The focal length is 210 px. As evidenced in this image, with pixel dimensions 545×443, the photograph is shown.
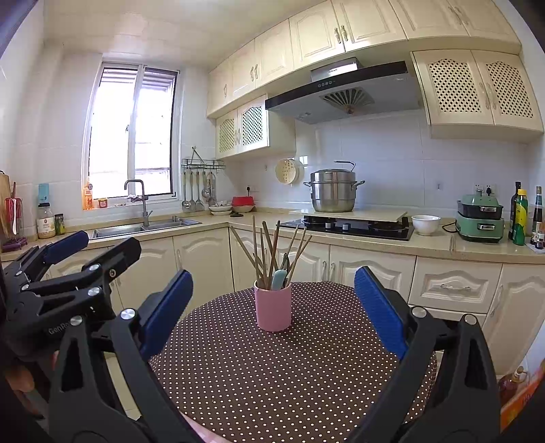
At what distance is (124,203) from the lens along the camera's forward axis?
1.365m

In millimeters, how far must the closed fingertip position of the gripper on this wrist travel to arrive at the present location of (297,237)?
931

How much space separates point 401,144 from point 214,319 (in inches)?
52.19

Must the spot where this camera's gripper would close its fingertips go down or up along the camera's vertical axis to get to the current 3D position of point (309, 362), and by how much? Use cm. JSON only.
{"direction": "down", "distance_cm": 25.5}

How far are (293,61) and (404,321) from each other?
4.688ft

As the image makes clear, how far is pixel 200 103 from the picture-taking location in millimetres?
1778

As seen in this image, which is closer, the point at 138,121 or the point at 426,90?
the point at 426,90

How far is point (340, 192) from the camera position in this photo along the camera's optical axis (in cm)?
110.8

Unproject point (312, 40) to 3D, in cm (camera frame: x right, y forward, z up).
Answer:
(24.0, 95.3, 104.6)

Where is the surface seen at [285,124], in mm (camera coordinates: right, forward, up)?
(98, 1574, 689)

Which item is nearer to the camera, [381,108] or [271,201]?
[381,108]

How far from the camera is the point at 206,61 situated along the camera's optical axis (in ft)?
5.289

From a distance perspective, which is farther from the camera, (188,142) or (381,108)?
(188,142)

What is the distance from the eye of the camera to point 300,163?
1.672 metres

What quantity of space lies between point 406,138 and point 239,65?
141.5 centimetres

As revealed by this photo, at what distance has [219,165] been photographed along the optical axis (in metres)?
1.978

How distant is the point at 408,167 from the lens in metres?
1.072

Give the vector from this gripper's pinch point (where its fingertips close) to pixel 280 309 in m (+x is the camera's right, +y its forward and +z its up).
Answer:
(0.014, 0.288, -0.175)

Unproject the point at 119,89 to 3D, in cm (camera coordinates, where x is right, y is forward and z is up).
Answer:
(-138.2, 125.9, 109.2)

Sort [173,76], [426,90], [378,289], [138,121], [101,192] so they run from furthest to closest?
[173,76] > [138,121] > [101,192] > [426,90] > [378,289]

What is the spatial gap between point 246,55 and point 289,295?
1.763 m

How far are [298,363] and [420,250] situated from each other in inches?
24.04

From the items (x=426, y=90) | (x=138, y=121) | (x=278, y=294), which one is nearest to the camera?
(x=278, y=294)

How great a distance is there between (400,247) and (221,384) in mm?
740

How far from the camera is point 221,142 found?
1886mm

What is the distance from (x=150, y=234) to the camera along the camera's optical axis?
1065 millimetres

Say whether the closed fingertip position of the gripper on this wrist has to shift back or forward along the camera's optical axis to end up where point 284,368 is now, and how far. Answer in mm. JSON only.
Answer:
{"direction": "forward", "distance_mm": 182}
